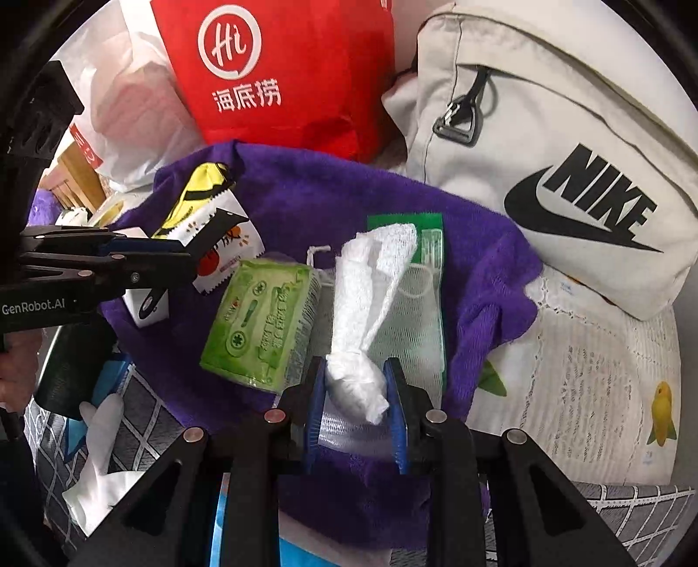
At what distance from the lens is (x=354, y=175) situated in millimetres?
196

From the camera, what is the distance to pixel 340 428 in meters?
0.118

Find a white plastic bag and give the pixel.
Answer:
(131, 109)

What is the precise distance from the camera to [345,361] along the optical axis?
109 mm

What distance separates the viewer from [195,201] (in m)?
0.208

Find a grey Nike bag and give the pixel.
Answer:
(567, 153)

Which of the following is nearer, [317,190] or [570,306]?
[570,306]

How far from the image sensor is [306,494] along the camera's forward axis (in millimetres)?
96

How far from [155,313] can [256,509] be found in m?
0.173

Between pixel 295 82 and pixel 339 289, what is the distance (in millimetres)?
188

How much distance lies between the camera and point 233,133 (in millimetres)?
240

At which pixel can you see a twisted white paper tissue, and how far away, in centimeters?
(371, 288), 11.1 centimeters

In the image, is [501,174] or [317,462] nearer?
[317,462]

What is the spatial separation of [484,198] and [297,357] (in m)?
0.158

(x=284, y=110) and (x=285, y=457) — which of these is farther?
(x=284, y=110)

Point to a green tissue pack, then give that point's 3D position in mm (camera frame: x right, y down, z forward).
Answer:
(262, 323), at (-47, 14, 132)

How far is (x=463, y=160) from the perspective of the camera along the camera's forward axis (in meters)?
0.155

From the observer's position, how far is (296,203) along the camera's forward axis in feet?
0.719

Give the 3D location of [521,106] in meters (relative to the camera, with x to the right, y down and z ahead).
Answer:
(0.106, -0.122, 0.114)

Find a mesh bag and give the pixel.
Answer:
(419, 314)

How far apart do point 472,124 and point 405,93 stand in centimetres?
7.5

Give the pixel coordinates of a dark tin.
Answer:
(70,367)

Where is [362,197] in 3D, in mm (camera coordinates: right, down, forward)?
(6, -78, 201)
